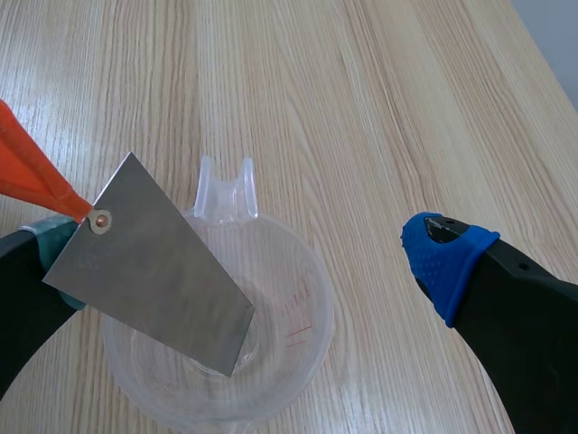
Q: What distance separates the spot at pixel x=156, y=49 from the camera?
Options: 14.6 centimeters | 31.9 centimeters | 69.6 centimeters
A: 31.9 centimeters
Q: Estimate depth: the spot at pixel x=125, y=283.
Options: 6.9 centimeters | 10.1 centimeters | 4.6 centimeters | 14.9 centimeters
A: 10.1 centimeters
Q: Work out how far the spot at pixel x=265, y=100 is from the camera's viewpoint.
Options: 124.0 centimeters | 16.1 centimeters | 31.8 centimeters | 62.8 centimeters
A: 31.8 centimeters
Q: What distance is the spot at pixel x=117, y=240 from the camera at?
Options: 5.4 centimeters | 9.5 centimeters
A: 9.5 centimeters
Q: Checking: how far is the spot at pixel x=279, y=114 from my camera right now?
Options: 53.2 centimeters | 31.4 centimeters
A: 31.4 centimeters
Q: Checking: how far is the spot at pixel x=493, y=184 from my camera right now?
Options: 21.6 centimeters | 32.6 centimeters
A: 32.6 centimeters
